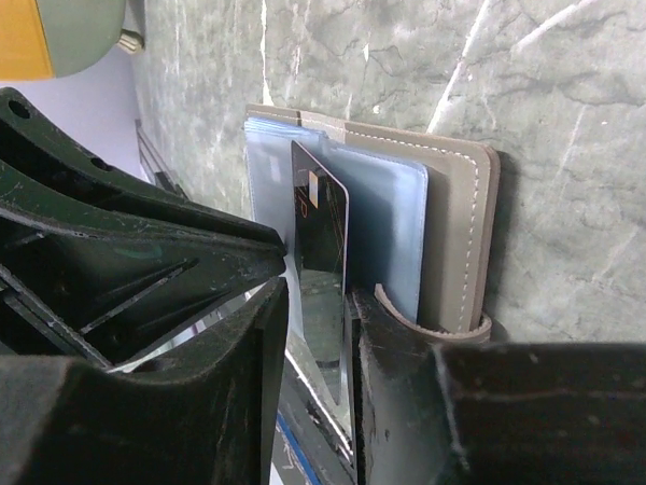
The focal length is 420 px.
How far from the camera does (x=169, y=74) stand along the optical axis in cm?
39.4

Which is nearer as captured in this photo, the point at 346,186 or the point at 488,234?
the point at 488,234

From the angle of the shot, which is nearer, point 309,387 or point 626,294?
point 626,294

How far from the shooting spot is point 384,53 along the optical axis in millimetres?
122

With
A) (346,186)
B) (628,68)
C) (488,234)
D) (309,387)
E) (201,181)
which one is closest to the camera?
(628,68)

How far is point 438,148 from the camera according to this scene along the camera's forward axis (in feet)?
0.34

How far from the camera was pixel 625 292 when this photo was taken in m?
0.08

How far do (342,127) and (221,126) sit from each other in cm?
16.1

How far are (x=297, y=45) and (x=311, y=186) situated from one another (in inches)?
2.41

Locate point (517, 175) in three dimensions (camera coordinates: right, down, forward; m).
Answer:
(0.042, -0.015, 0.091)

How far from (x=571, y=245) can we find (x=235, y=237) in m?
0.12

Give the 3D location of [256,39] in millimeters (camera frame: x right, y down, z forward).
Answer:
(-32, -97, 201)

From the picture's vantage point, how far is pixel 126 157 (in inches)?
27.46

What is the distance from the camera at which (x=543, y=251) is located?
0.09 metres

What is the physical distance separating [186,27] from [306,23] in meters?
0.19

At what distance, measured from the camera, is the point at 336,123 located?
0.483 ft

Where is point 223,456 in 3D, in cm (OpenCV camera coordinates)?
(-1.6, 3.4, 6.8)

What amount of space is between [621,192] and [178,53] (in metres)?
0.35

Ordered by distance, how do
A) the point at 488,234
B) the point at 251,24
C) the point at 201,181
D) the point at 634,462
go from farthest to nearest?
the point at 201,181 → the point at 251,24 → the point at 488,234 → the point at 634,462

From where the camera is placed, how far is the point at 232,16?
0.23 meters

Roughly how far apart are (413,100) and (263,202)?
0.342 ft

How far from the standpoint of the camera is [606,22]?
0.07 meters

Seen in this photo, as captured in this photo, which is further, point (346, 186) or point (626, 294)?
point (346, 186)
